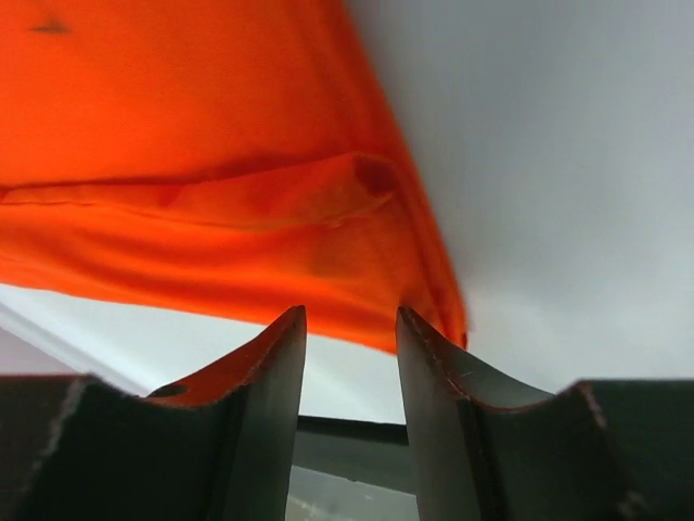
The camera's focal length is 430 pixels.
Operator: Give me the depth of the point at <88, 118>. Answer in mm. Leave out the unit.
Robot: 168
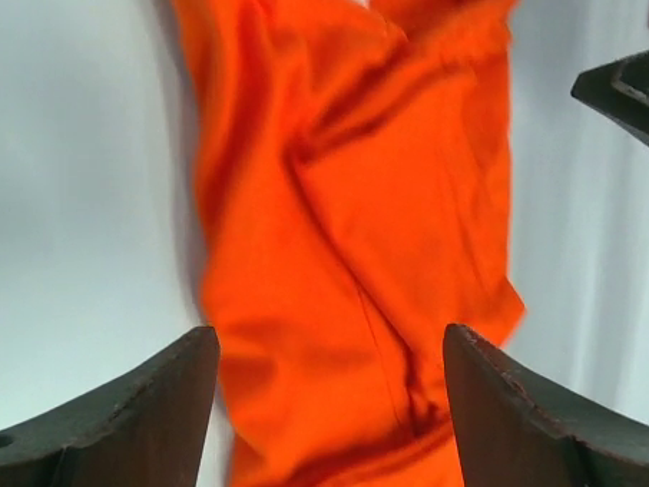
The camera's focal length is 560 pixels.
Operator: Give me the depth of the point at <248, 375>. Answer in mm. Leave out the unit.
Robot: 218
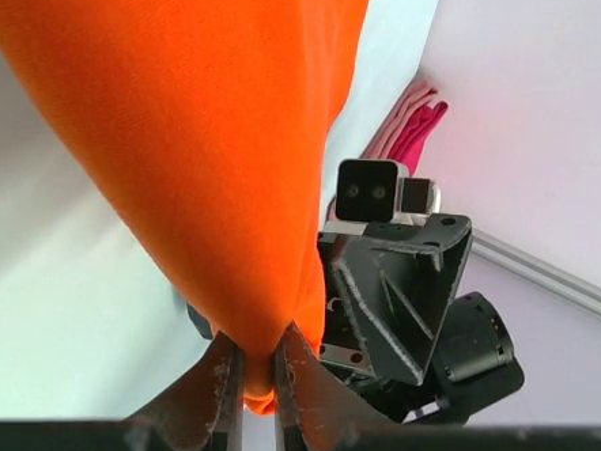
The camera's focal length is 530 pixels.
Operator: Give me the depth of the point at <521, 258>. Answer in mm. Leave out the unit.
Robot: 818
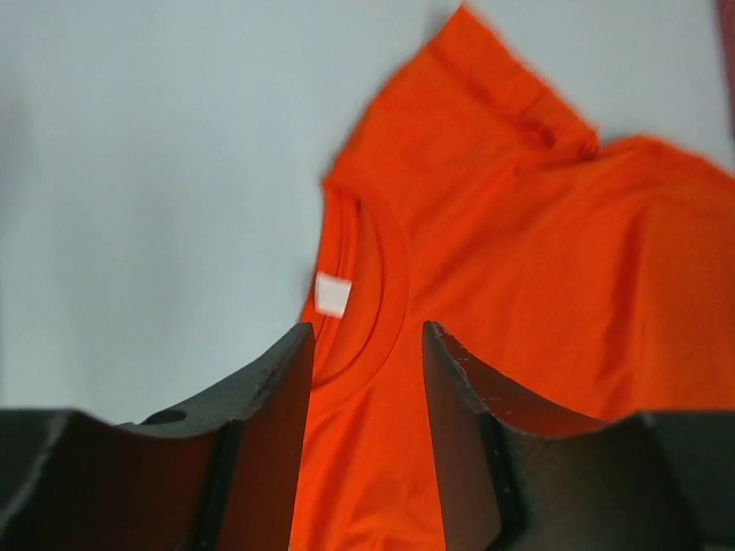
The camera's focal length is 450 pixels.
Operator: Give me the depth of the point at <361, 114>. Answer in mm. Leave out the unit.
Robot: 371
